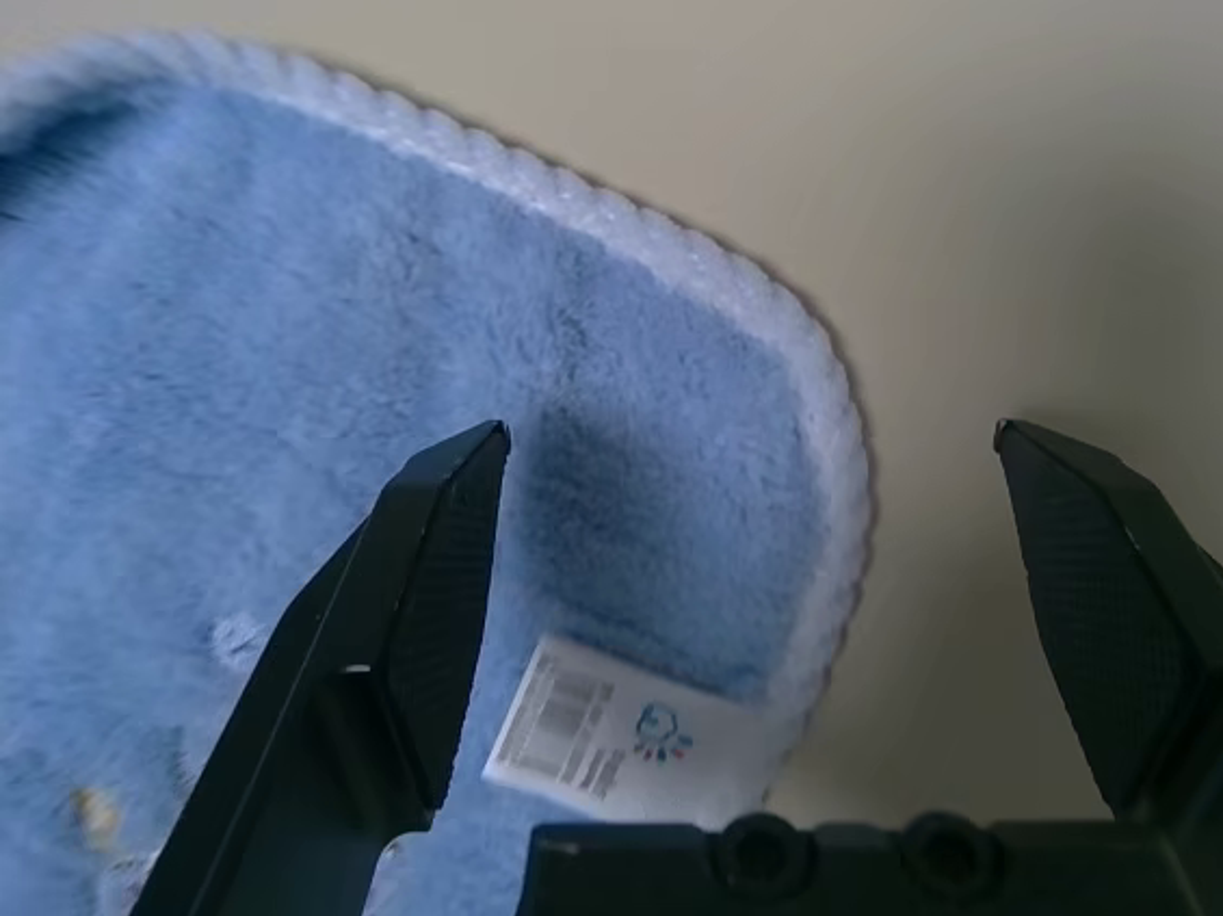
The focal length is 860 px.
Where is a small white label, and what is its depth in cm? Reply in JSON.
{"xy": [628, 730], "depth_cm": 14.2}
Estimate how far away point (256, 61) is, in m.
0.146
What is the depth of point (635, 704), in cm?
14.3
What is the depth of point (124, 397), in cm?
14.2
